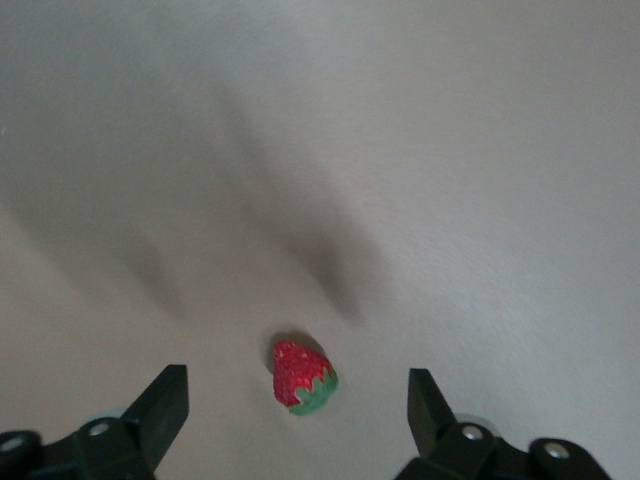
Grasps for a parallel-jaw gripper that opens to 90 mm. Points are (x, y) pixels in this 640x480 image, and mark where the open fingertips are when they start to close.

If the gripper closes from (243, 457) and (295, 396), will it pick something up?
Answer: No

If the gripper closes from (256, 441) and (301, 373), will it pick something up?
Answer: No

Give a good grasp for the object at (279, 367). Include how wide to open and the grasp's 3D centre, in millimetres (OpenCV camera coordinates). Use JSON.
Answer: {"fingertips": [[252, 366], [356, 378]], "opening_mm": 54, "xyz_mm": [-10, 66, 200]}

